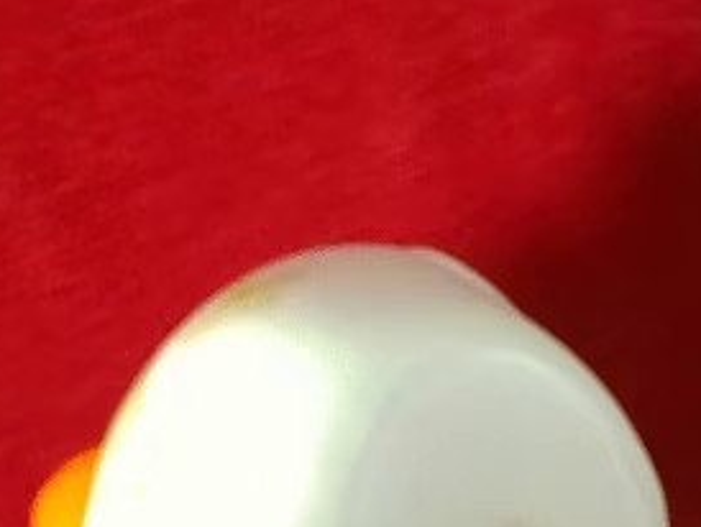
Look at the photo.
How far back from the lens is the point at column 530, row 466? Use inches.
~3.7 in
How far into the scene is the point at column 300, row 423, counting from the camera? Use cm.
~9.0 cm
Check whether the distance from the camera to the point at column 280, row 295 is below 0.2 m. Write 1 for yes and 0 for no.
1
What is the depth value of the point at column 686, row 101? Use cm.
~14.3 cm
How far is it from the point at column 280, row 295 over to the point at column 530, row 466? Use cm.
~1.9 cm
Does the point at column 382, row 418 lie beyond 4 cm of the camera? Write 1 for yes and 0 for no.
1
